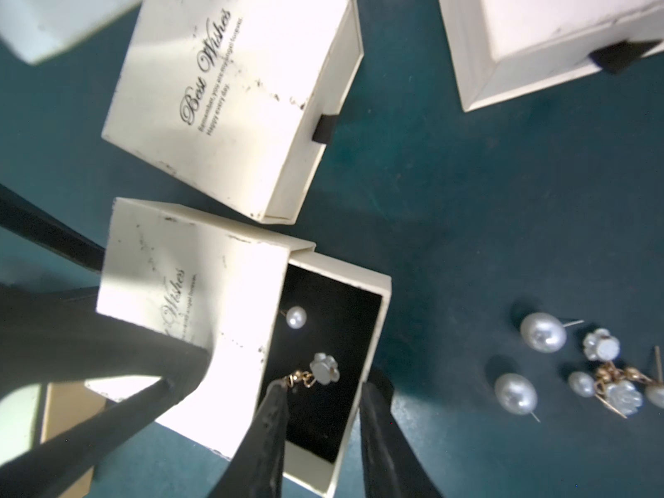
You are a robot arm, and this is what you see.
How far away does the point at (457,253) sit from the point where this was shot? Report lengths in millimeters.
123
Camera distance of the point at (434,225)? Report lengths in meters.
0.124
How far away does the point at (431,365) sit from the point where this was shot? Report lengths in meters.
0.126
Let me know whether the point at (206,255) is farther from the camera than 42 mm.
yep
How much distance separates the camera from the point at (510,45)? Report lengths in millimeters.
84
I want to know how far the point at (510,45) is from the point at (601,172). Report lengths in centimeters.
6.5
